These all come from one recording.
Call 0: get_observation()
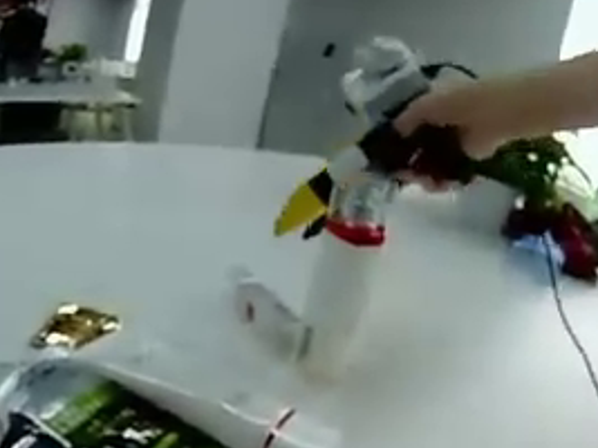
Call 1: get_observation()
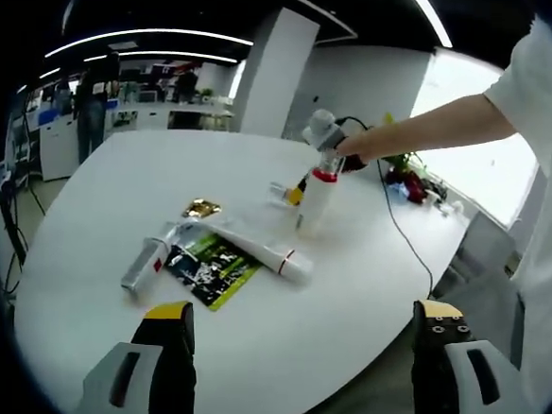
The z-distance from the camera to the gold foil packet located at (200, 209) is 37 centimetres.
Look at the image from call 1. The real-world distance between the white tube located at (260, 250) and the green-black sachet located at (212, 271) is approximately 7 centimetres.
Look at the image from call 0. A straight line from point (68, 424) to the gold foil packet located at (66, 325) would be 12 centimetres long.
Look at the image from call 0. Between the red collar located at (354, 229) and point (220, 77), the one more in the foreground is the red collar located at (354, 229).
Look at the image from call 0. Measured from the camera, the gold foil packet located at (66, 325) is 35 centimetres away.
